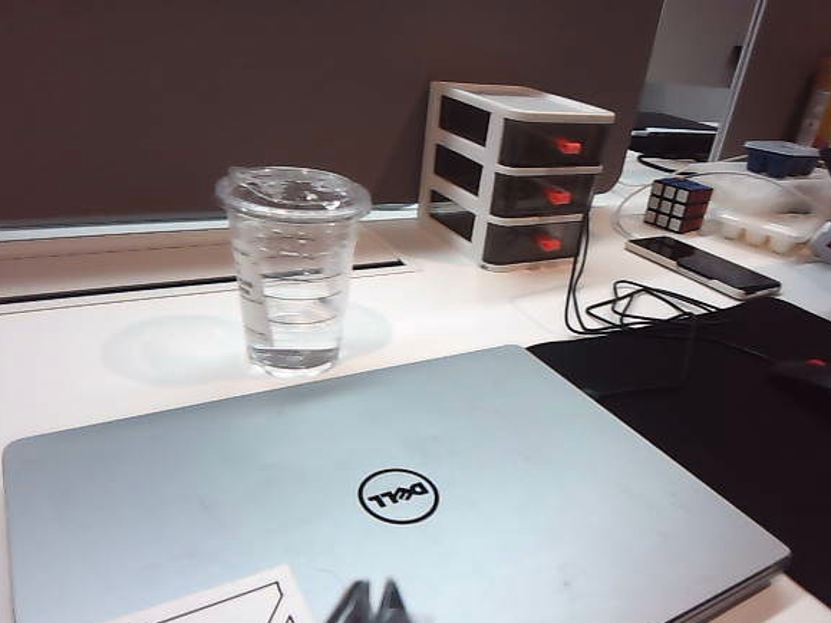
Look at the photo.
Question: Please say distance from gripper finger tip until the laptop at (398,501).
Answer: 23cm.

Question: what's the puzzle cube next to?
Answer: a phone

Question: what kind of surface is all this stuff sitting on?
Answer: A white desk with a dark panel along the back.

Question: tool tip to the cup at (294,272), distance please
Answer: 33cm.

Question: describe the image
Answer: A closed silver Dell laptop lies on a desk with a clear plastic cup, a small drawer unit, a phone, a puzzle cube and a black mat around it.

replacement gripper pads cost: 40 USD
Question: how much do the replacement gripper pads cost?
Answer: 40 USD

